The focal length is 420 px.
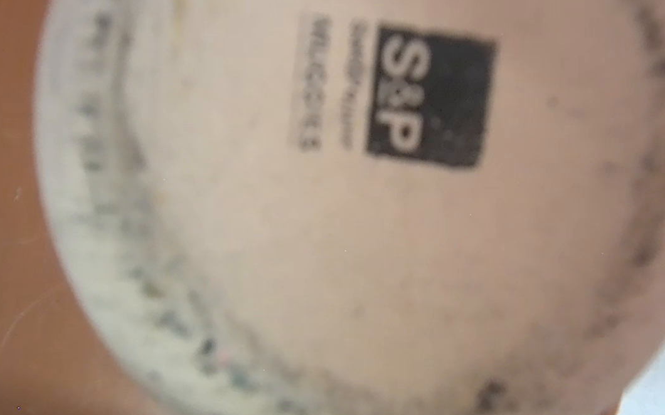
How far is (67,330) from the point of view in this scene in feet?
0.454

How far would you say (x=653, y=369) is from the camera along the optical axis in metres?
0.124

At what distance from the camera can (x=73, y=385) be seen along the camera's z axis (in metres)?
0.140

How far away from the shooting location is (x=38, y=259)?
137 millimetres

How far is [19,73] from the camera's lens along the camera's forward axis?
13.3cm

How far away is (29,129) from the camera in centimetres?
13.4

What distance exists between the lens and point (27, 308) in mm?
139
